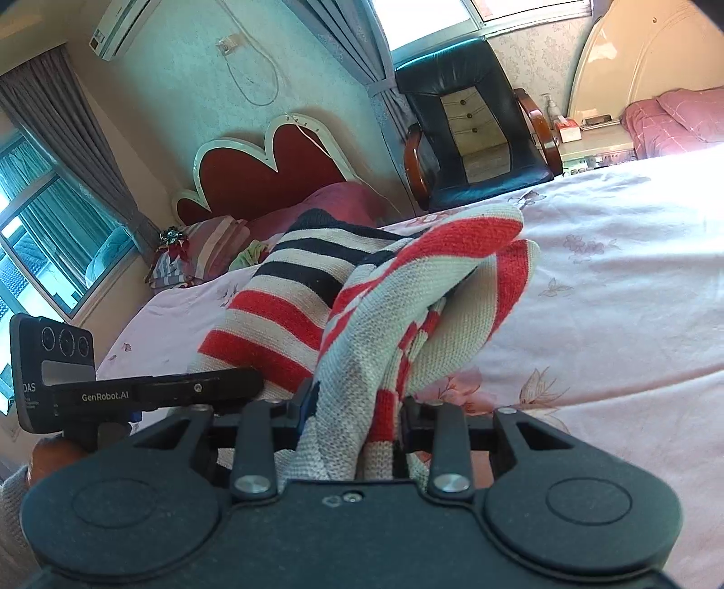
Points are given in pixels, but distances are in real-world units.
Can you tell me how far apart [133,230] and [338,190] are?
58.08 inches

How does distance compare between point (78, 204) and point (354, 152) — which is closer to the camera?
point (354, 152)

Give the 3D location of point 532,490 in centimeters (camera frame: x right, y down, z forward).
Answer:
(3.6, 3.7, 5.5)

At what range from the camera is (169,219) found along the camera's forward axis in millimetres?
2237

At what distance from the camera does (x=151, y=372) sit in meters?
0.634

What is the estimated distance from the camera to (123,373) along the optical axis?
0.699 metres

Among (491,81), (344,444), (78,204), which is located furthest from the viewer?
(78,204)

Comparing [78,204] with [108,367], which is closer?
[108,367]

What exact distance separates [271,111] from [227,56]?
42.5cm

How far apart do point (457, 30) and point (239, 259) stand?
144.4 centimetres

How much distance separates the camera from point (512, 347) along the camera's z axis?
0.264 m

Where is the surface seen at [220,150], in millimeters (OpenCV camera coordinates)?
(-800, -951, 1744)

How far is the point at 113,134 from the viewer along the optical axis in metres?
1.833

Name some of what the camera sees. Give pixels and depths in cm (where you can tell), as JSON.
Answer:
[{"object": "small nightstand", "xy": [588, 140], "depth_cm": 100.2}, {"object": "black leather armchair", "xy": [470, 122], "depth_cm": 120.7}, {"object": "sweater", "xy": [375, 326]}, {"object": "red scalloped headboard", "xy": [267, 177], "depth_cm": 180.2}]

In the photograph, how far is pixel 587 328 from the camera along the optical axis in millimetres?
229

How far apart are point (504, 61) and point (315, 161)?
1075 mm

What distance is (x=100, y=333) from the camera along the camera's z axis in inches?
68.49

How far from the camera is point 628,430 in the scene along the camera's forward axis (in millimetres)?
162
